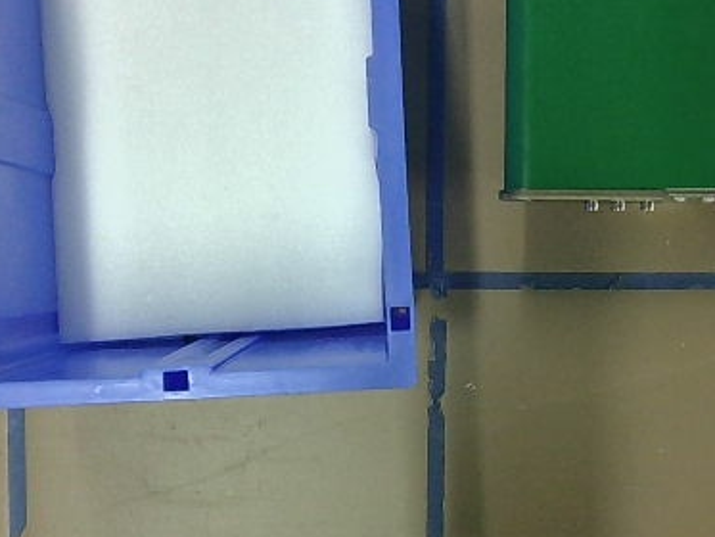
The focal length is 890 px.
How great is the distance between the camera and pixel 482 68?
19.96 inches

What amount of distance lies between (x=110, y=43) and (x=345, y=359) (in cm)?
22.2

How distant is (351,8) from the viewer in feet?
1.59

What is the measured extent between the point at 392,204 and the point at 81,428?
252 mm

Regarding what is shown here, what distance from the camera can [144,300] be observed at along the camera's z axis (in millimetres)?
488

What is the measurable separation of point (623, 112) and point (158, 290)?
260mm

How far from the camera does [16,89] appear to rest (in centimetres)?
46.1

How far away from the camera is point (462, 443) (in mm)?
511

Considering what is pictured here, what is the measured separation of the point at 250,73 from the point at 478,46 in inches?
5.09

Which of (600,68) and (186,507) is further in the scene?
(186,507)

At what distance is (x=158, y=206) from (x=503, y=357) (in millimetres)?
210

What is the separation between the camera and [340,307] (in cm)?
48.4

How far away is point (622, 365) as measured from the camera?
505 millimetres

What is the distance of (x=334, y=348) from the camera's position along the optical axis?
440 mm

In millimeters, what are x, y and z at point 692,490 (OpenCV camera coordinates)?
(197, 130, 503)

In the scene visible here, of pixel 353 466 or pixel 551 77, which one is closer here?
pixel 551 77

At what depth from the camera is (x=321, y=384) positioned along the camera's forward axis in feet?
1.26

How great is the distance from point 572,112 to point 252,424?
25.1 centimetres

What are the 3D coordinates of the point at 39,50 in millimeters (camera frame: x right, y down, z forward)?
(-167, -114, 488)

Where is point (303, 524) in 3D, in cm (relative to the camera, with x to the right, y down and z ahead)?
(-3.1, 15.0, 51.7)
